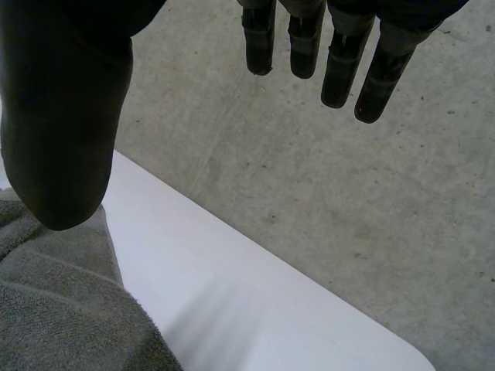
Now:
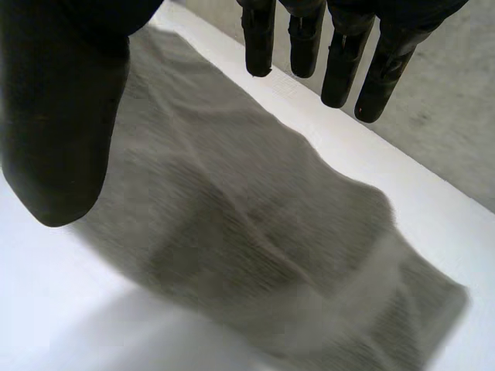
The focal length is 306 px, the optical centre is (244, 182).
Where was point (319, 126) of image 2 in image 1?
[184, 233]
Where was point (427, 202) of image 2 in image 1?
[281, 297]
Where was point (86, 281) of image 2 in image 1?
out of view
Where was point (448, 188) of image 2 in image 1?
[299, 276]
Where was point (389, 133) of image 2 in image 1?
[248, 230]
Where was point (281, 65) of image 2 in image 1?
[148, 167]
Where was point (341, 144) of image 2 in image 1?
[204, 251]
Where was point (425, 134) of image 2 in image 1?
[276, 230]
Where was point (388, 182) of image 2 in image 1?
[247, 284]
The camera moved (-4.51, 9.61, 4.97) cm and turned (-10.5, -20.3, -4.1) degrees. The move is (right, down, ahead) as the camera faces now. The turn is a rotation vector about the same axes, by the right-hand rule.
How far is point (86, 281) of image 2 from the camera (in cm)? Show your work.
Same point in image 1: out of view, so can't triangulate
Depth by eye ~ 31.8 cm
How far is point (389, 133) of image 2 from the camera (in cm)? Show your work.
Same point in image 1: (248, 230)
Lens distortion: small
With the camera's turn undone = (248, 230) rotated by (10.5, 20.3, 4.1) degrees = (360, 179)
Parallax in y = 179 - 133 = 46 px
Pixels from centre = 179 - 182 = -3 px
Depth = (focal length * move down - pixels from centre * move ahead) / parallax = (306 * 9.61 - (-3) * 4.97) / 46 = (2940.66 - (-14.91)) / 46 = 2955.57 / 46 = 64.3 cm
